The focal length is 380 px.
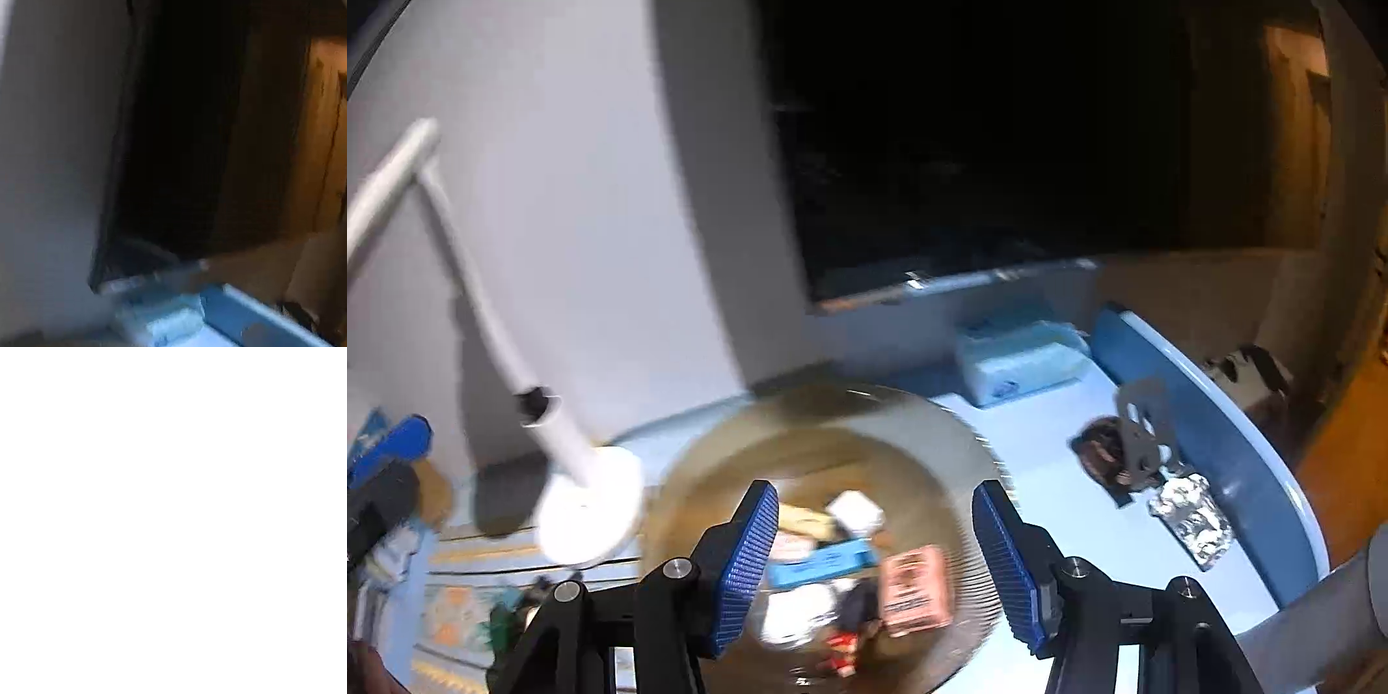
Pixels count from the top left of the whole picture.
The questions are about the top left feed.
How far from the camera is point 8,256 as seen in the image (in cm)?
39.2

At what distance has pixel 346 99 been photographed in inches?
33.93

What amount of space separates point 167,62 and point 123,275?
0.223 m

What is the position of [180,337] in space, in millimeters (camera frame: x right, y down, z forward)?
(18, 261, 573)

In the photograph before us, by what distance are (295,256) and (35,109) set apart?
106.2 cm

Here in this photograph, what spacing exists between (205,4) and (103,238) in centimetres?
27.3

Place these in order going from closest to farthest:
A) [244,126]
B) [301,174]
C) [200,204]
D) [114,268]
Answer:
1. [114,268]
2. [200,204]
3. [244,126]
4. [301,174]

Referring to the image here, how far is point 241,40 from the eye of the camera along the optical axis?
0.454 metres

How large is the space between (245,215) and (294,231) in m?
0.262

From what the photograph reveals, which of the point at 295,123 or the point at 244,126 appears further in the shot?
the point at 295,123

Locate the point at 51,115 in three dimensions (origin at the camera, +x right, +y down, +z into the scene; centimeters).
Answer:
(-12.8, -6.6, 39.3)

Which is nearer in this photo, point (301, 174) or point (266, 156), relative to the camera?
point (266, 156)

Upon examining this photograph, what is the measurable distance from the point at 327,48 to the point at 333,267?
1.286m

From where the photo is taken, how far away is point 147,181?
1.249ft

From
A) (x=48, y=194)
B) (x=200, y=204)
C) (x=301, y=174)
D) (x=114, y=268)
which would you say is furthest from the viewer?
(x=301, y=174)

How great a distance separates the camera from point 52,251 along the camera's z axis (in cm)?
44.1

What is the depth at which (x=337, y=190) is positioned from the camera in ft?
3.196

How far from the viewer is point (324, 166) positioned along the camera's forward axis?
82.5cm

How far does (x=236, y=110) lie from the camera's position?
0.477m

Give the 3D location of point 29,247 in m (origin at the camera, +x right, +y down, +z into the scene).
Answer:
(-0.167, 0.084, 0.413)

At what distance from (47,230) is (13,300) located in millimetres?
98

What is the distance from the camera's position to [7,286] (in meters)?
0.399

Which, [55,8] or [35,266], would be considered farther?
[35,266]
